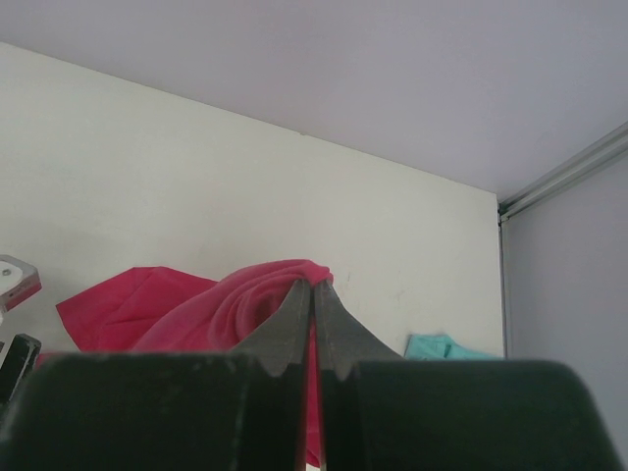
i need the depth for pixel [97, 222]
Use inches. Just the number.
20.9
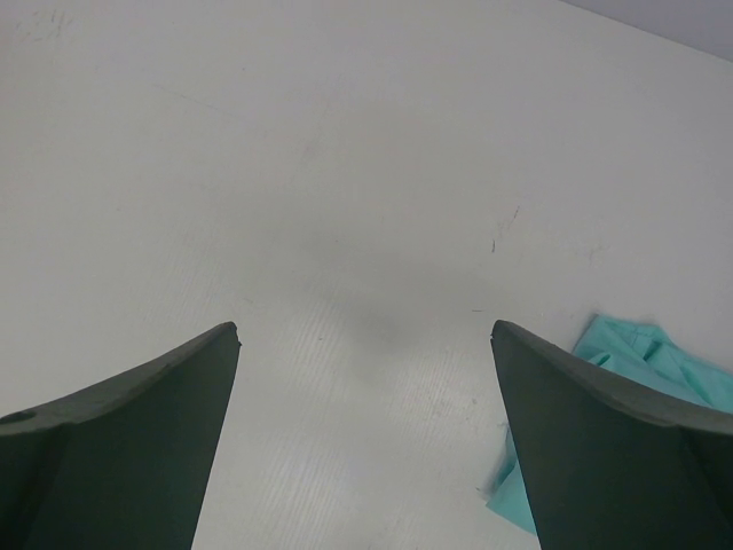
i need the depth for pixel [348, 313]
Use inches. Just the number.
17.9
